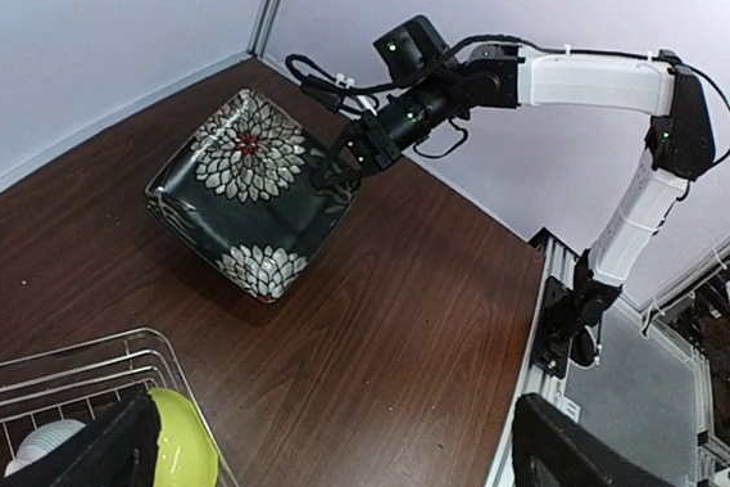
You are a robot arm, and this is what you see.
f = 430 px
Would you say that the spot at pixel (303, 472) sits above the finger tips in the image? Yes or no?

No.

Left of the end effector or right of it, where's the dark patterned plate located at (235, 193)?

left

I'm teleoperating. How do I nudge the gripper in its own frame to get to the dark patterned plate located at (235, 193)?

Left 110 mm / down 101 mm / forward 368 mm.

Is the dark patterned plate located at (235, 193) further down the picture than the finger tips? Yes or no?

No.

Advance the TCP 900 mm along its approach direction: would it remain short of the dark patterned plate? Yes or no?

No.

